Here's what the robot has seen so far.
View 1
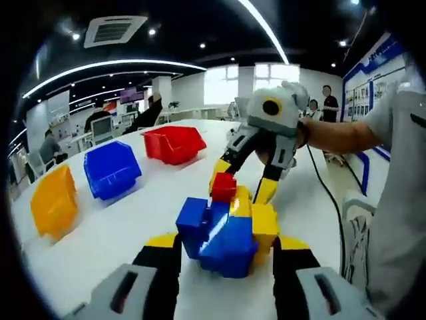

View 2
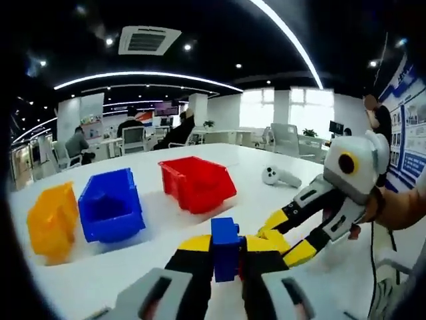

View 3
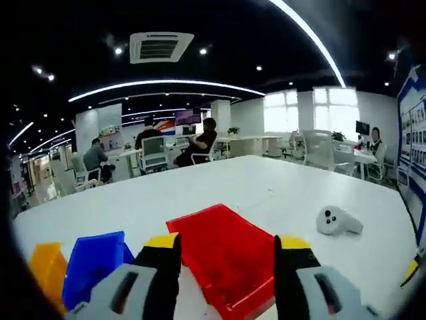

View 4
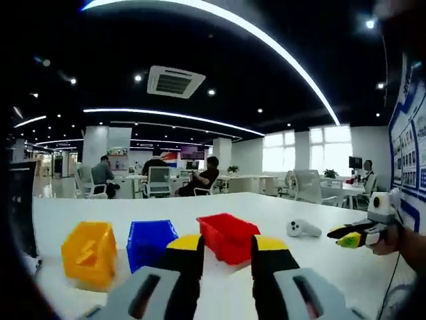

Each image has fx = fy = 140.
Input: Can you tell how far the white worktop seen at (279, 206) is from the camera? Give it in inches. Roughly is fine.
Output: 31 inches
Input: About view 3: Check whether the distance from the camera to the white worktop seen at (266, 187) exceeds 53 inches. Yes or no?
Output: no
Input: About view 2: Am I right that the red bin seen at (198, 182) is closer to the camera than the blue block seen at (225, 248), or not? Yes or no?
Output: no
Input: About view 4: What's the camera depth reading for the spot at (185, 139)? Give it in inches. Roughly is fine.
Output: 181 inches
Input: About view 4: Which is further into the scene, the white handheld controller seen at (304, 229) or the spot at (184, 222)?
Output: the spot at (184, 222)
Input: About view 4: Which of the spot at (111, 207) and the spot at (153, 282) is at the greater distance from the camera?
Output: the spot at (111, 207)
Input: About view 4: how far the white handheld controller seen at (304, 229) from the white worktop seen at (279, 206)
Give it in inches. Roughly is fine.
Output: 16 inches
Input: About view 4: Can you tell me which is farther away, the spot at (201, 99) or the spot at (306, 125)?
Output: the spot at (306, 125)
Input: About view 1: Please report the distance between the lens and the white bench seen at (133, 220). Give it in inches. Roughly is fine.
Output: 7 inches
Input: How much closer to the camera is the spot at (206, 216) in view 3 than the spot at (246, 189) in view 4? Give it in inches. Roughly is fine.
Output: 138 inches
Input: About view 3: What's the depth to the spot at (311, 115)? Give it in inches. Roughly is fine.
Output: 122 inches
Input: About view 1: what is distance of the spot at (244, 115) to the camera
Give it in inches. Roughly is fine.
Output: 68 inches
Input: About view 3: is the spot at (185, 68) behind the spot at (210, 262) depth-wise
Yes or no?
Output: yes
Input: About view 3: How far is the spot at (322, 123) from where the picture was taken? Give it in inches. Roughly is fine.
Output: 114 inches
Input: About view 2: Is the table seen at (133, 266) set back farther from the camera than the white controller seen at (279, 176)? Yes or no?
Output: no
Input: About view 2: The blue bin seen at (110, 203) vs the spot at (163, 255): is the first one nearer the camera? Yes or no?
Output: no
